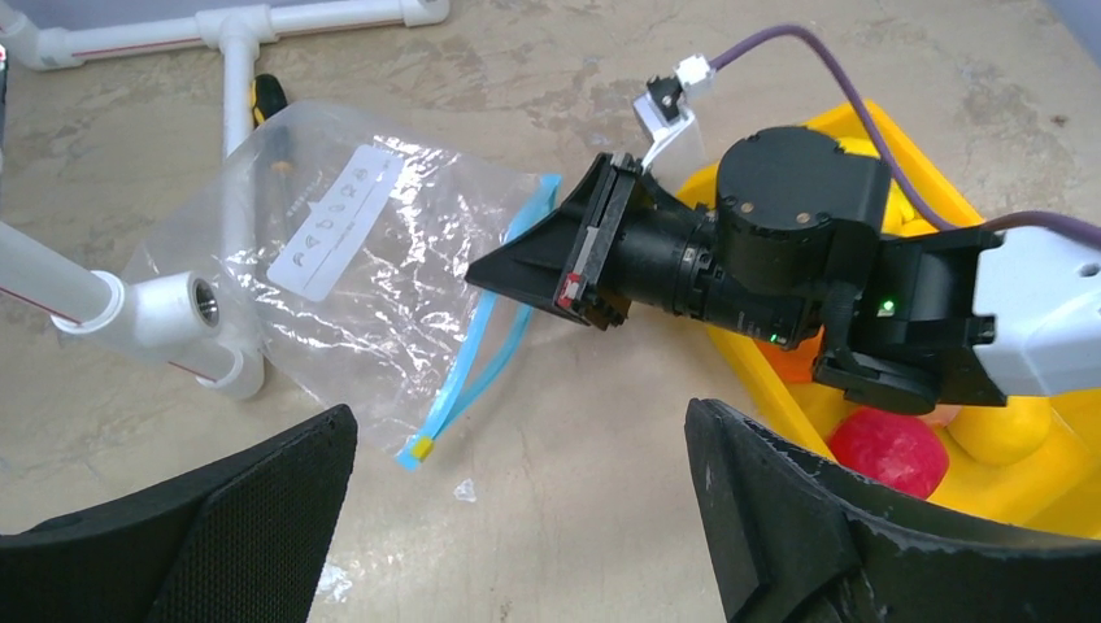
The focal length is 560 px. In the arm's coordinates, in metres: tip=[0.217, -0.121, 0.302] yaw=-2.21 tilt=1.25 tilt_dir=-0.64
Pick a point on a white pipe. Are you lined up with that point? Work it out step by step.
White pipe: pixel (43, 279)
Where the gripper would land if it went straight down: (533, 505)
Offset right in the image ≈ -0.212 m
Offset up in the image ≈ 0.073 m
Image right, in the arm's axes = (cos(yaw), sin(yaw)) = (cos(-2.21), sin(-2.21)) = (-0.597, -0.803)
Image up, in the arm's axes = (-sin(yaw), cos(yaw)) = (0.803, -0.597)
Move = offset right × image right + offset up × image up = -0.212 × (-0.597, -0.803) + 0.073 × (0.803, -0.597) = (0.185, 0.127) m
Goal = tip + move = (0.217, -0.121) + (0.185, 0.127) = (0.402, 0.006) m
Distance to move = √(0.185² + 0.127²) = 0.224 m
Lined up (within 0.02 m)? 0.224 ≥ 0.02, so no
